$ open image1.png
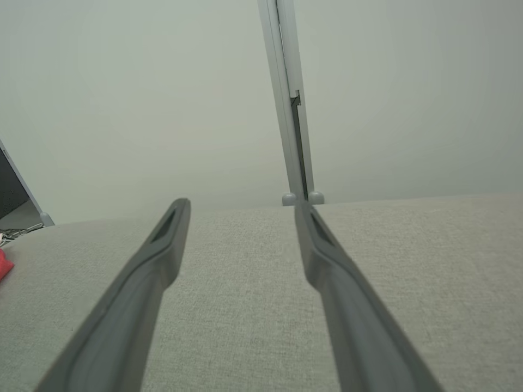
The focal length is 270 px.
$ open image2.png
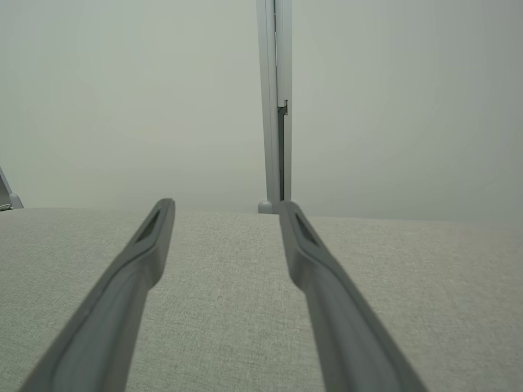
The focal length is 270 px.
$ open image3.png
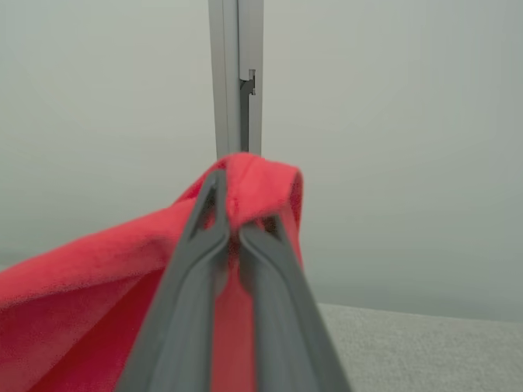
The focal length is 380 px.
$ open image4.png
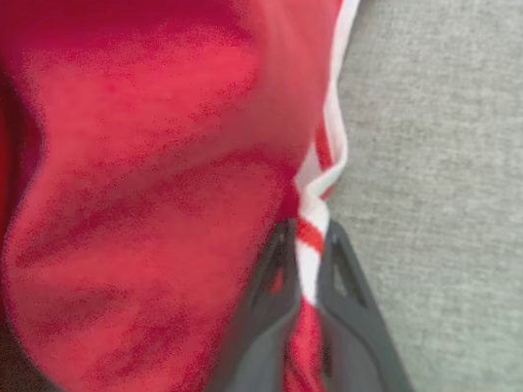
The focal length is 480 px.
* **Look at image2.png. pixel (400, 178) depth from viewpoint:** 0.64 meters
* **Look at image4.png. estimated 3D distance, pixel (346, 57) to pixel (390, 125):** 0.03 meters
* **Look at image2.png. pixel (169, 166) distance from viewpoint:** 0.72 meters
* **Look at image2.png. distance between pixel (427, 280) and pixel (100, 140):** 0.81 meters
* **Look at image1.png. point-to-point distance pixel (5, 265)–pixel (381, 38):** 0.77 meters
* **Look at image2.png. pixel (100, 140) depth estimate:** 0.72 meters
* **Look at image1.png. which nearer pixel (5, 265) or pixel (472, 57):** pixel (5, 265)
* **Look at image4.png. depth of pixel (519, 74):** 0.12 meters
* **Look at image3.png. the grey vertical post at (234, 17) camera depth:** 0.45 meters
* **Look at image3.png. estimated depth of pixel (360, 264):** 0.61 meters
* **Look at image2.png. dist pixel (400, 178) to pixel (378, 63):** 0.26 meters
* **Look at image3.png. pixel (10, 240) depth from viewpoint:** 0.69 meters
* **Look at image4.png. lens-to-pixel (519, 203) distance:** 0.10 meters
